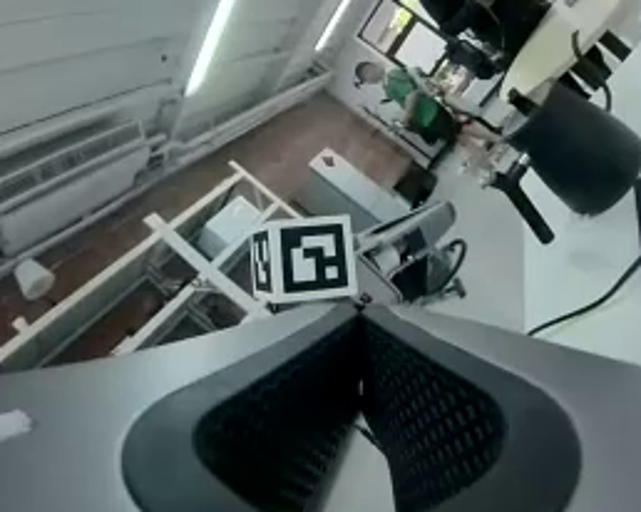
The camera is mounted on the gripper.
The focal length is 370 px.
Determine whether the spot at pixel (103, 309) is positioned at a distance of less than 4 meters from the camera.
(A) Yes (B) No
A
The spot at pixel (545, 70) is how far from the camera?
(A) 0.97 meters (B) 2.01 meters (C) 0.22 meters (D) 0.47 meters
A
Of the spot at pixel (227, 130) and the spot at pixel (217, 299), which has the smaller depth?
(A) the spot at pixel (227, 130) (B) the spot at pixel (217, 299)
B
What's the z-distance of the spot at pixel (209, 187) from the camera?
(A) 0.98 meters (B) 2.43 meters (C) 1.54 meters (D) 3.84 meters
D
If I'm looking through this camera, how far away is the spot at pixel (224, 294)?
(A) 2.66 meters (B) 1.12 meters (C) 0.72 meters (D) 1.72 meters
A
